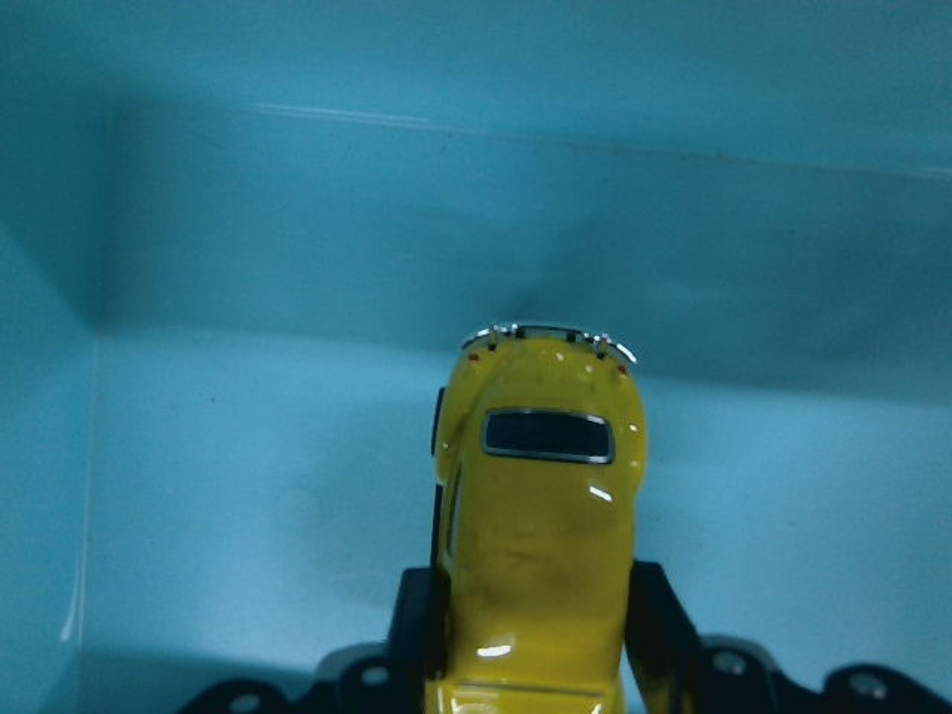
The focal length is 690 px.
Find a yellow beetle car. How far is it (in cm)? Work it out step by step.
Pixel: (540, 432)
Opposite edges: (438, 518), (634, 523)
Span in pixels = sqrt((634 - 438)^2 + (523 - 518)^2) = 196 px
True span: about 4.1 cm
Distance from the camera = focal length * true span / span in pixels = 690 * 4.1 / 196 = 14.4 cm
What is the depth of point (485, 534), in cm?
13.8
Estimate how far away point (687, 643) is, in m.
0.12
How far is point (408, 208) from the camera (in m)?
0.19
